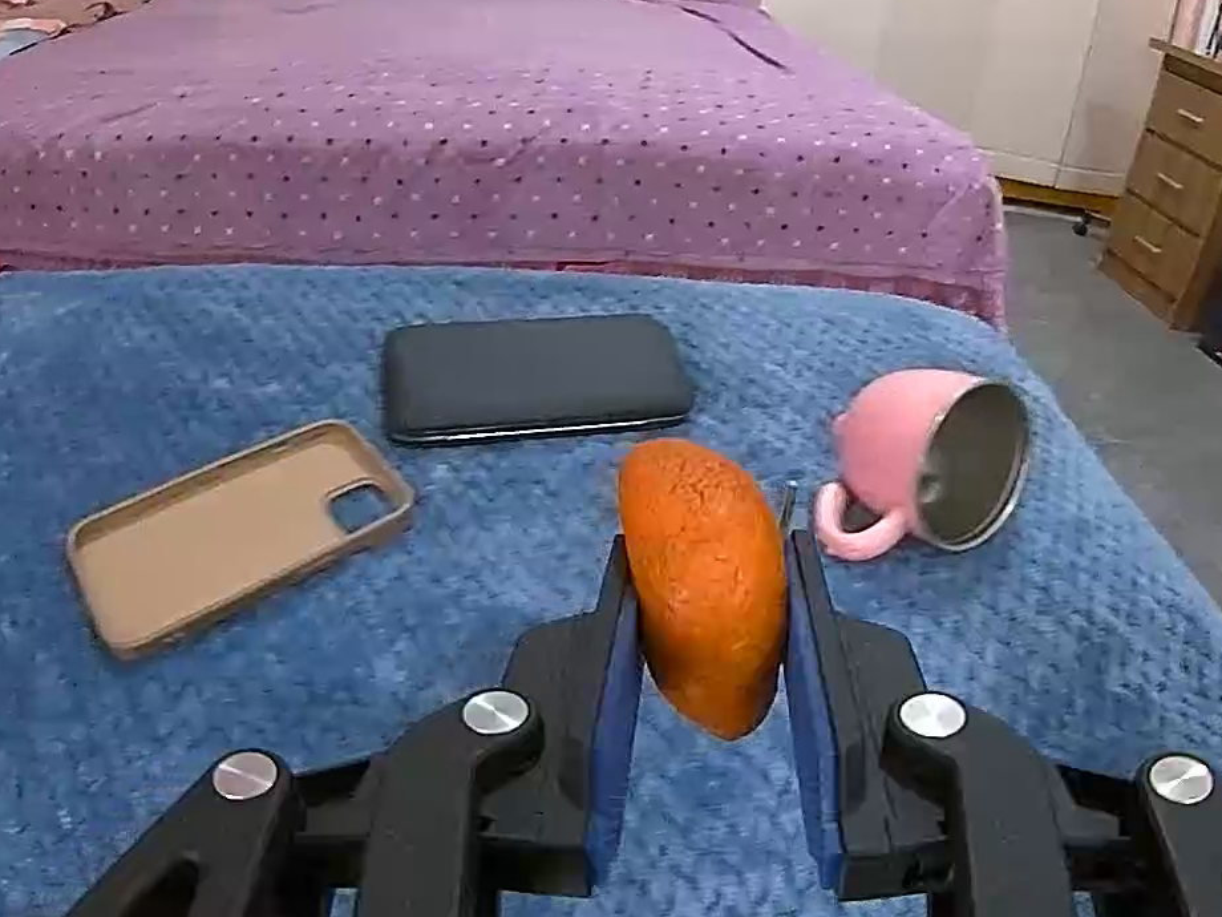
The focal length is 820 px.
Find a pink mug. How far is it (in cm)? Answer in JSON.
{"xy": [927, 440], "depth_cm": 32.8}
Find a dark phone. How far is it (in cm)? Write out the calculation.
Position in the image: (514, 374)
Edges: (381, 386), (685, 372)
Apparent span = sqrt((685 - 381)**2 + (386 - 372)**2) = 304 px
True span ~ 15.5 cm
Depth = focal length * true span / apparent span = 820 * 15.5 / 304 = 41.8 cm
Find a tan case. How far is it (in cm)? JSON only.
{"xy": [234, 530], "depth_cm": 29.5}
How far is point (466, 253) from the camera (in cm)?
100.7
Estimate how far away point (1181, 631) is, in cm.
32.4
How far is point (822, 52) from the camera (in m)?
1.644
